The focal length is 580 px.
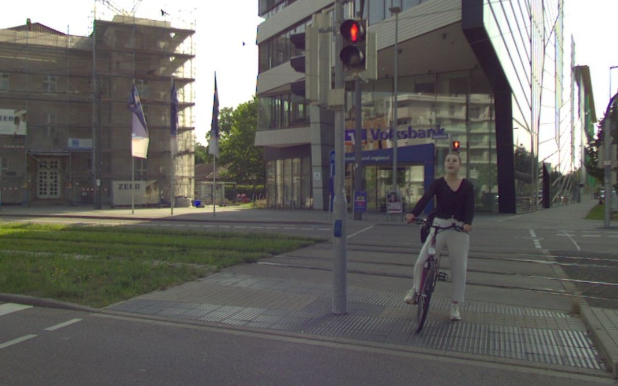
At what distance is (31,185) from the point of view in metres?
44.6

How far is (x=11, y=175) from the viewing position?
42547mm

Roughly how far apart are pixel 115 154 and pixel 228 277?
126ft

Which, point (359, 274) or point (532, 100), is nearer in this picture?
point (359, 274)

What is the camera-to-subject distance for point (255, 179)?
2898 inches

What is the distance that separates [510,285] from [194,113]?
41785 millimetres

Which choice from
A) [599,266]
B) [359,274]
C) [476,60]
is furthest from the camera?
[476,60]

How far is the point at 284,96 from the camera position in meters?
40.8

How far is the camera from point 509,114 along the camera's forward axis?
3094 cm

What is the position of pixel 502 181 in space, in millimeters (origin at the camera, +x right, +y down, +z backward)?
(10278, -599, -31886)

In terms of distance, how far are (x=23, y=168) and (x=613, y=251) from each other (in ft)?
139

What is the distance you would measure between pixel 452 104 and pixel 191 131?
21.7 metres

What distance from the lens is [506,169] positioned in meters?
31.7

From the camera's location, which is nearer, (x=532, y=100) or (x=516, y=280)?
(x=516, y=280)

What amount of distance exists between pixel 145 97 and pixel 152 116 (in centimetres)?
234

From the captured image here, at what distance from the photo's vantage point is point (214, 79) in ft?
92.4

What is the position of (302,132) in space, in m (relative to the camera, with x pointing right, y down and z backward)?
(-0.55, -4.05, -40.03)

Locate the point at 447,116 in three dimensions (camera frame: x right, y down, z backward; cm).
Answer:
(839, -459, -3621)

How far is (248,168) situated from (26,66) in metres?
34.7

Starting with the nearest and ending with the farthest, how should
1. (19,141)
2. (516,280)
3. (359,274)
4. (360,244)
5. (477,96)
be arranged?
(516,280)
(359,274)
(360,244)
(477,96)
(19,141)

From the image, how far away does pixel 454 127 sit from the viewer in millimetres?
34915

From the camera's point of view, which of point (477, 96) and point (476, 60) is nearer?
point (476, 60)

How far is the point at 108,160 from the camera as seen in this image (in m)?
47.3
